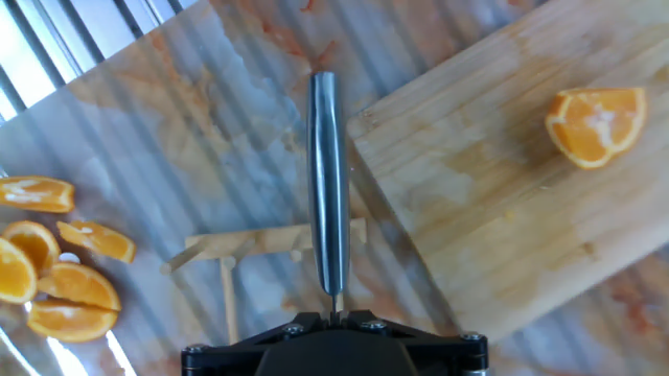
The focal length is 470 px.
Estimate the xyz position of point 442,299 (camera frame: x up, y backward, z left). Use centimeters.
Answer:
(-9.2, -41.7, -9.2)

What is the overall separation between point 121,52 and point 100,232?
0.153 meters

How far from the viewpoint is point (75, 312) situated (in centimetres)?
39.7

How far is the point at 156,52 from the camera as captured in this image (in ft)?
1.329

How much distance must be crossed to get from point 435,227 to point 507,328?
0.362ft

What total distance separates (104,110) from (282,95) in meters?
0.154

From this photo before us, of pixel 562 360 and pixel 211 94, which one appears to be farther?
pixel 562 360

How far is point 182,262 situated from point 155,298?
44mm

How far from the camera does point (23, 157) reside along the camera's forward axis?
0.409 m

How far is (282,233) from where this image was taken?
1.343ft

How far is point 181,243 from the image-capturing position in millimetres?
419

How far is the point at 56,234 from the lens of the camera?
40.4 cm

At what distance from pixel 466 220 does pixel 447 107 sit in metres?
0.099

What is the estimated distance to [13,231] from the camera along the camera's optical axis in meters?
0.395

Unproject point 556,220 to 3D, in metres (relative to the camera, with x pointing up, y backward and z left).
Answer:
(-0.022, -0.408, -0.188)

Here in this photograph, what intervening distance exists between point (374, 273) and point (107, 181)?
0.248 meters

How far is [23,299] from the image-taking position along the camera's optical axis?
398 millimetres

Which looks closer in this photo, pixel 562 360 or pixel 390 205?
pixel 390 205

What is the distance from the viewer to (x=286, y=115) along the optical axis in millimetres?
413

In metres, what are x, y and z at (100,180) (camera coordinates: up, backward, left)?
(0.013, -0.412, 0.207)
